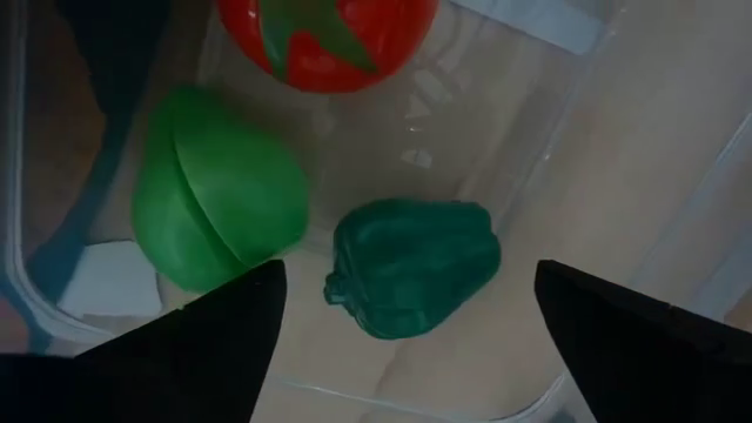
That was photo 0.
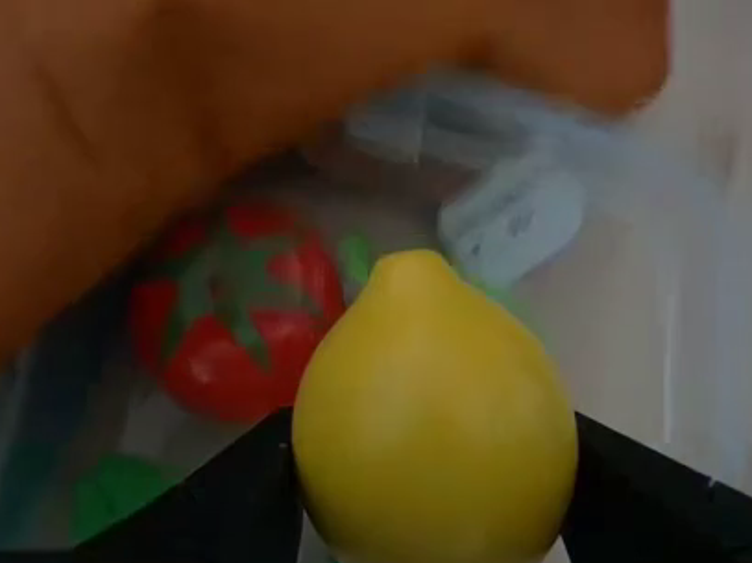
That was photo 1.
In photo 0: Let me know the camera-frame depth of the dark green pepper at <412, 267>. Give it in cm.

It's 11.7 cm away.

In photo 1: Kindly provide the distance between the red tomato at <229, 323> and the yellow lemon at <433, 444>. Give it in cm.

Straight line: 7.4 cm.

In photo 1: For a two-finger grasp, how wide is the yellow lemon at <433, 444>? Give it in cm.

Around 4.5 cm across.

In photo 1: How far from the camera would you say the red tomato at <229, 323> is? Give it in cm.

Roughly 13.7 cm from the viewpoint.

